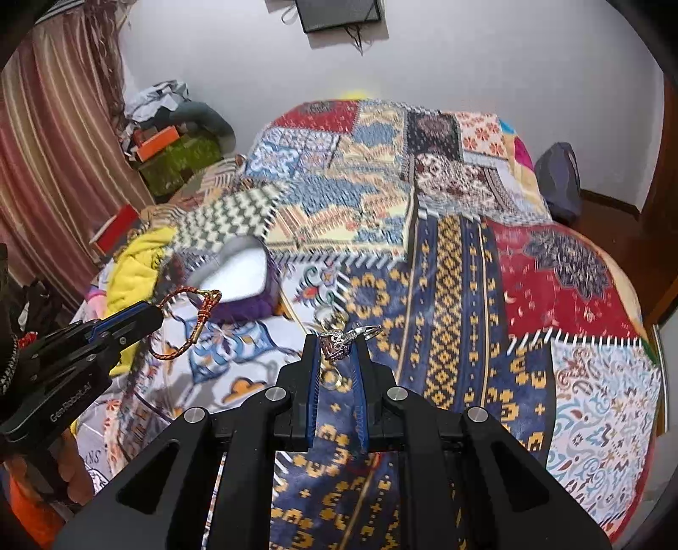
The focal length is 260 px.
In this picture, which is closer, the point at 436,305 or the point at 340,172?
the point at 436,305

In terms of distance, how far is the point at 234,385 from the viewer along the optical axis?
0.203 meters

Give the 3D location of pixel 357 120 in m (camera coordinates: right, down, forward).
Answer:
(0.074, -0.447, 0.637)

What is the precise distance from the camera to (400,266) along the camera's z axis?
24.3 centimetres

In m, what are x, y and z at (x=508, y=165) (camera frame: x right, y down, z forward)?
(0.445, -0.287, 0.497)

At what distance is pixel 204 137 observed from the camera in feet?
4.678

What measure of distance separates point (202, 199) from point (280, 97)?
2.815 ft

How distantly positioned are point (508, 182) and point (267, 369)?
0.604 m

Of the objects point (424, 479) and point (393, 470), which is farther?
point (393, 470)

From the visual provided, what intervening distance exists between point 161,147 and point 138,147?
20.9 centimetres

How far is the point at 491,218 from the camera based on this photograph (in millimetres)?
307

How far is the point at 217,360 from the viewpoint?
0.218 m

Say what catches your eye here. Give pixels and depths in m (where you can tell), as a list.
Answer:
- patchwork bedspread [466,275]: 0.222 m
- box [245,270]: 0.266 m
- gold ring [332,378]

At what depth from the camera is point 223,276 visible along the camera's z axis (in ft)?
0.868

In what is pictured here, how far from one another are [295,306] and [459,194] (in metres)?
0.389

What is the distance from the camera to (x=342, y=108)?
0.659 m

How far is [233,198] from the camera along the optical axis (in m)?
0.381

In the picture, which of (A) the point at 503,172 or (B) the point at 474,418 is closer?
(B) the point at 474,418
